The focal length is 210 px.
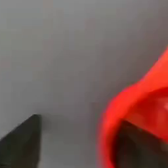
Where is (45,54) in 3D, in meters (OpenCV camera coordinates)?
(-0.020, -0.015, 0.106)

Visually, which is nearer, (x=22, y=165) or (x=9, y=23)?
(x=22, y=165)

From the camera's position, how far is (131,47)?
121mm

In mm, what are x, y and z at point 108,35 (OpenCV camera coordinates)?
(12, -26, 115)

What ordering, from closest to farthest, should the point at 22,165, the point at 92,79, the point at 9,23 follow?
the point at 22,165, the point at 9,23, the point at 92,79

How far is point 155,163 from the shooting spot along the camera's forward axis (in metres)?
0.066

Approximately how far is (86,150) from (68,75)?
0.046 m

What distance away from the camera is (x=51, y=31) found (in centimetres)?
10.5

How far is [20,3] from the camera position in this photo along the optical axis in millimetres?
97

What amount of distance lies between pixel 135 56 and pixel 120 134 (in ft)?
0.168

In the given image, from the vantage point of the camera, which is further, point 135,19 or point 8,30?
point 135,19

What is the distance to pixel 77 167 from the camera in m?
0.126

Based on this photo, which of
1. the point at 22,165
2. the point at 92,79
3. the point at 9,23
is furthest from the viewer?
the point at 92,79

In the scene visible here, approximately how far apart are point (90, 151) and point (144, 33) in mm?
74

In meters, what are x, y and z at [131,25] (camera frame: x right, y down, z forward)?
(0.025, -0.031, 0.119)

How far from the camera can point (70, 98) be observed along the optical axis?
0.115 metres

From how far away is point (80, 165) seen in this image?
0.414 feet

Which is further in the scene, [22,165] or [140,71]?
[140,71]

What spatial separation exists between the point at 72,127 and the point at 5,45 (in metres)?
0.057

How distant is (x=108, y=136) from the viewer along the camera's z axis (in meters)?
0.101

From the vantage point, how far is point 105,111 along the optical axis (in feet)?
0.408

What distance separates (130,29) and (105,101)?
0.137 feet

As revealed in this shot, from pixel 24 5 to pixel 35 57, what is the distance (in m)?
0.025
